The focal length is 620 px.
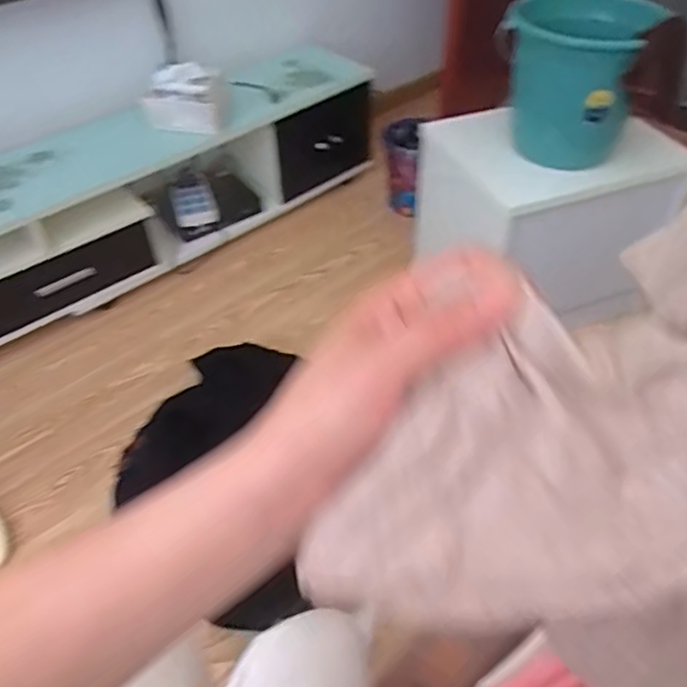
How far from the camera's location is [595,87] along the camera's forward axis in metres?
1.19

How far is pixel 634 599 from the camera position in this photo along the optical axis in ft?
0.62

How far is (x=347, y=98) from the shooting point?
191.6 cm

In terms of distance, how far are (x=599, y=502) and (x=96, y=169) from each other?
4.723 ft

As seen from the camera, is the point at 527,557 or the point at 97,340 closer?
the point at 527,557

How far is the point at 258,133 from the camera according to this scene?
5.738 ft

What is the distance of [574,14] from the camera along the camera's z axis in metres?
1.30

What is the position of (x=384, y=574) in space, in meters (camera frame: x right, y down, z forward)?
(0.015, 0.085, 0.235)

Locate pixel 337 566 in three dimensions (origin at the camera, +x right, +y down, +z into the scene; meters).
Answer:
(-0.002, 0.084, 0.240)

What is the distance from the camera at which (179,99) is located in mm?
1586

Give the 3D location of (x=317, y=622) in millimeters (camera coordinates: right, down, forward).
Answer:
(-25, 263, 603)

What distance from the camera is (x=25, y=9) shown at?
4.327 ft

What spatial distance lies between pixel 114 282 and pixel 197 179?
43.5cm

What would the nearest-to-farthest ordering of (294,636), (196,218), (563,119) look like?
1. (294,636)
2. (563,119)
3. (196,218)

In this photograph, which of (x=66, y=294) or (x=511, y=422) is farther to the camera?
(x=66, y=294)

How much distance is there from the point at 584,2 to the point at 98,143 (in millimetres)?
1137

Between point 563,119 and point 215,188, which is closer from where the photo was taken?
point 563,119

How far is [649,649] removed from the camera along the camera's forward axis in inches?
15.55

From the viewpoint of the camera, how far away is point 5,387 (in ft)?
4.67

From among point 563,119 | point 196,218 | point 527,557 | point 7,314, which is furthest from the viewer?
point 196,218

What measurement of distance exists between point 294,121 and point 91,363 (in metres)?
0.88

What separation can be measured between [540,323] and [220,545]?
6.13 inches

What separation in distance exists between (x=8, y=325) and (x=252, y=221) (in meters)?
0.72
